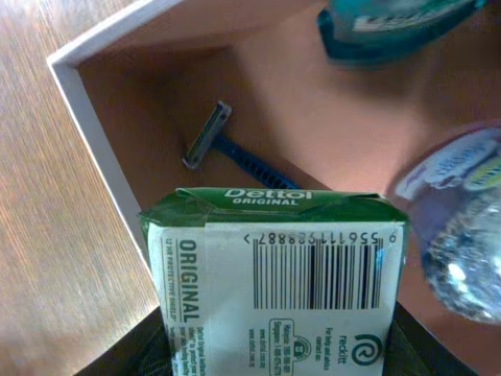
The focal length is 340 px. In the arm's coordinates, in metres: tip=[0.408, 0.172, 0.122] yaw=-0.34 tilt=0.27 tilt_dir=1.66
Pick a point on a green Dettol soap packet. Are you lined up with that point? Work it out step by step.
Green Dettol soap packet: pixel (276, 282)
Where the gripper would land: (266, 311)
Offset right in the image ≈ 0.004 m
Offset up in the image ≈ 0.021 m
Image right, in the arm's axes = (cos(yaw), sin(yaw)) = (cos(-0.34), sin(-0.34)) = (0.943, -0.333)
Image up, in the arm's axes = (-sin(yaw), cos(yaw)) = (0.333, 0.943)
Move = offset right × image right + offset up × image up = 0.004 × (0.943, -0.333) + 0.021 × (0.333, 0.943) = (0.011, 0.018) m
Target = tip + move = (0.408, 0.172) + (0.011, 0.018) = (0.419, 0.190) m
Length of the move = √(0.011² + 0.018²) = 0.021 m
Lined up (within 0.02 m)? 0.021 ≥ 0.02, so no
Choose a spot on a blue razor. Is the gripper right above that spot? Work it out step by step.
Blue razor: pixel (223, 147)
Where the gripper would land: (266, 311)
Offset right in the image ≈ -0.043 m
Offset up in the image ≈ 0.037 m
Image right, in the arm's axes = (cos(yaw), sin(yaw)) = (cos(-0.34), sin(-0.34)) = (0.943, -0.333)
Image up, in the arm's axes = (-sin(yaw), cos(yaw)) = (0.333, 0.943)
Move = offset right × image right + offset up × image up = -0.043 × (0.943, -0.333) + 0.037 × (0.333, 0.943) = (-0.028, 0.049) m
Target = tip + move = (0.408, 0.172) + (-0.028, 0.049) = (0.380, 0.221) m
Length of the move = √((-0.028)² + 0.049²) = 0.056 m
Lined up (within 0.02 m)? 0.056 ≥ 0.02, so no
